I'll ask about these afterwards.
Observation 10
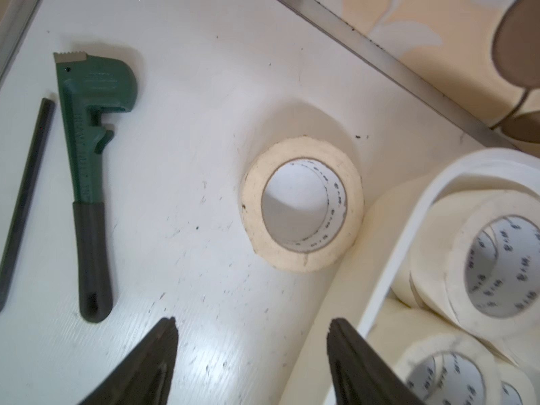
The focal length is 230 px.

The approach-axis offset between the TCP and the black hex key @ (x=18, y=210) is 114 mm.
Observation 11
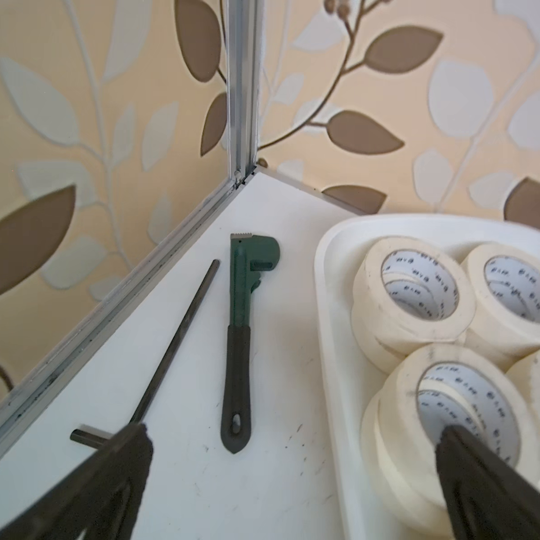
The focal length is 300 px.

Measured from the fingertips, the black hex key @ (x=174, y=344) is 234 mm away.
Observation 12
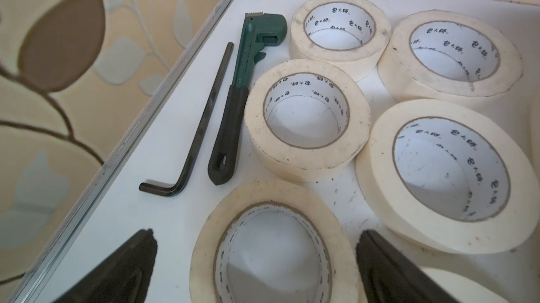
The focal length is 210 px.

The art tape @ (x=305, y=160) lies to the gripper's right.
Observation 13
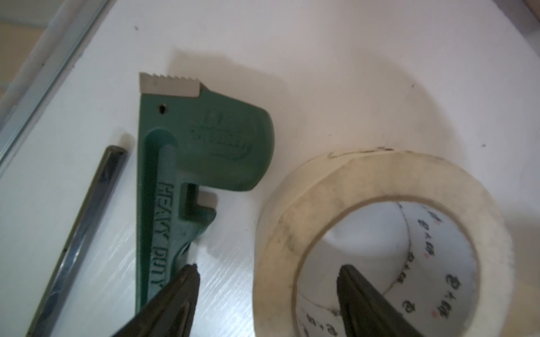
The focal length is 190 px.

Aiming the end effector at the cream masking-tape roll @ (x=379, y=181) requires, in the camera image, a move up.
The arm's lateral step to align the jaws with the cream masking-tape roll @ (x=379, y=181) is 42 mm to the right.
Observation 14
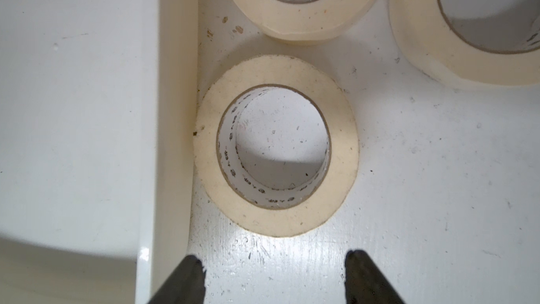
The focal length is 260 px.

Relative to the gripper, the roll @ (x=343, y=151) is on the right.
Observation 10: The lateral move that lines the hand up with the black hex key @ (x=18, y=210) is 211 mm to the left.
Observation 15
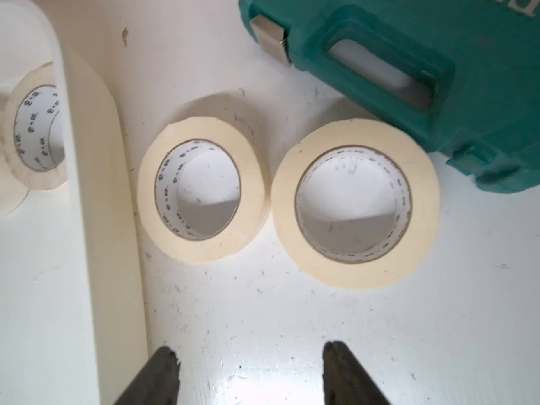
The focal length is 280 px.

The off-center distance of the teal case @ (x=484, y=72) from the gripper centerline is 141 mm to the right.
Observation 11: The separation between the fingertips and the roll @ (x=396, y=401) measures 154 mm.
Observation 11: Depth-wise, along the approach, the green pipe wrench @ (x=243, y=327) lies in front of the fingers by 186 mm.
